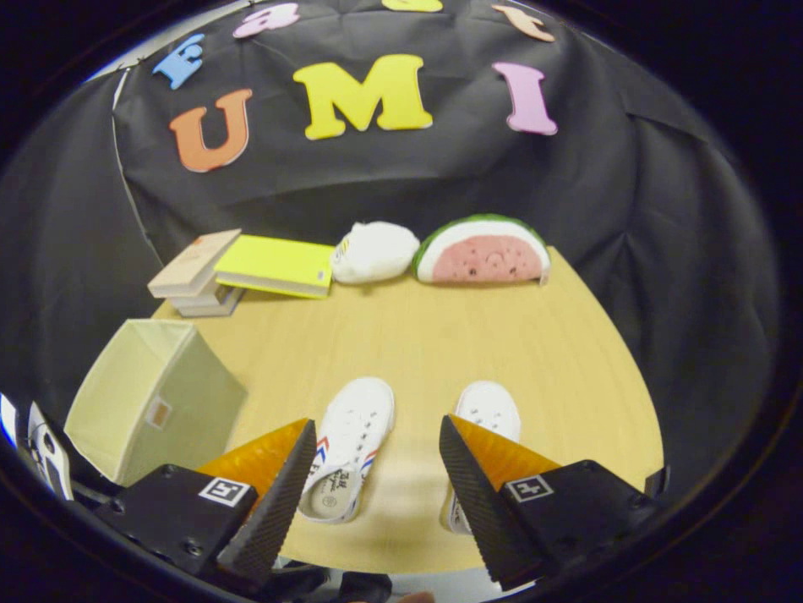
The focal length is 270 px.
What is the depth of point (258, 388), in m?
0.371
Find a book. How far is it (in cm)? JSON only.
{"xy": [270, 265], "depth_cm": 51.3}
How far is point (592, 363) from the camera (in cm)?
30.7
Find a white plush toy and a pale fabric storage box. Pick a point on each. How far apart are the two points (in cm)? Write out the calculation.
White plush toy: pixel (375, 250), depth ≈ 49.9 cm
Pale fabric storage box: pixel (157, 402), depth ≈ 20.3 cm
Difference in the image plane ≈ 33.8 cm
Depth difference = 49.9 - 20.3 = 29.6 cm
Total distance = sqrt(difference in the image plane^2 + depth difference^2) = sqrt(33.8^2 + 29.6^2) = 44.9 cm
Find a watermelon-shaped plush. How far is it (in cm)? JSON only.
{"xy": [484, 250], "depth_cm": 45.6}
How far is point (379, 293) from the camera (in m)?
0.533
